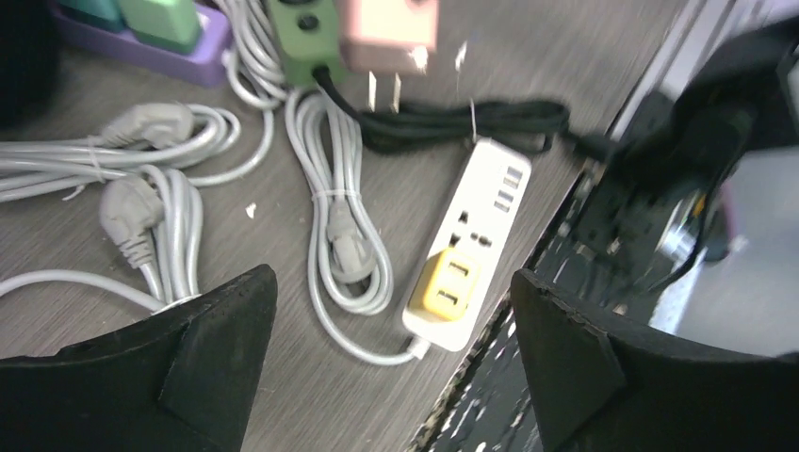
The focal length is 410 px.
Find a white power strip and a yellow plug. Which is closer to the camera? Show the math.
White power strip: pixel (473, 233), depth ≈ 29.4 cm
Yellow plug: pixel (448, 280), depth ≈ 23.2 cm
Depths: 23.2 < 29.4
Closer to the camera: yellow plug
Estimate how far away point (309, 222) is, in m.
0.305
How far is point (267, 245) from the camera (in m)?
0.294
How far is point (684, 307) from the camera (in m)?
0.342
